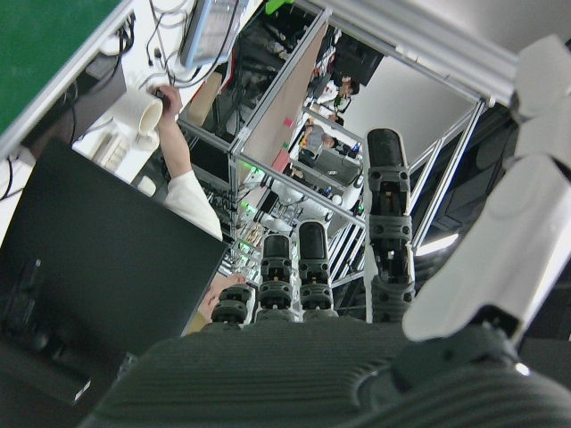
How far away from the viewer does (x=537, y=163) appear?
7.7 centimetres

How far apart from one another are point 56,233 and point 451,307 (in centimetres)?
63.0

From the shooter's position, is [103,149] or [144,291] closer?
[144,291]

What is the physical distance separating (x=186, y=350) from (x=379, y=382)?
0.125ft

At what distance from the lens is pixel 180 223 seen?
1.802ft

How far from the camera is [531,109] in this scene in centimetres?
8.9

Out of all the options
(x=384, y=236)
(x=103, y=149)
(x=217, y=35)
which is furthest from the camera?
(x=217, y=35)

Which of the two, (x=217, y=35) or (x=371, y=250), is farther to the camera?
(x=217, y=35)

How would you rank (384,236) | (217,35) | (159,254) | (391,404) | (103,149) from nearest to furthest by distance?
(391,404) < (384,236) < (159,254) < (103,149) < (217,35)

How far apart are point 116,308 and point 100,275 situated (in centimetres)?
5.0

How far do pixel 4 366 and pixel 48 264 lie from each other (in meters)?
0.143

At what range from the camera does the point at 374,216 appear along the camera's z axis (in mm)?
174

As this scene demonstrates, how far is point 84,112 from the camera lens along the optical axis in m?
0.675

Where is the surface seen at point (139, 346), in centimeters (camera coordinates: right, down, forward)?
(-20.6, 18.1, 57.8)

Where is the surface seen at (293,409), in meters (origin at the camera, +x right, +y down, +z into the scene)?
(0.001, 0.032, 0.068)

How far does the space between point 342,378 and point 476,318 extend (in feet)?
0.084

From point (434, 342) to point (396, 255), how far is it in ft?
0.337

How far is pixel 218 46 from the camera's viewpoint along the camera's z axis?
107.1 cm

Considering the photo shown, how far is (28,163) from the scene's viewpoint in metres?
0.606

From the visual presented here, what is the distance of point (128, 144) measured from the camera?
90.1cm

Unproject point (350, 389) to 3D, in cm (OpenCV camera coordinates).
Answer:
(1.1, 3.0, 7.2)

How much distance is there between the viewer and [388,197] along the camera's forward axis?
175mm
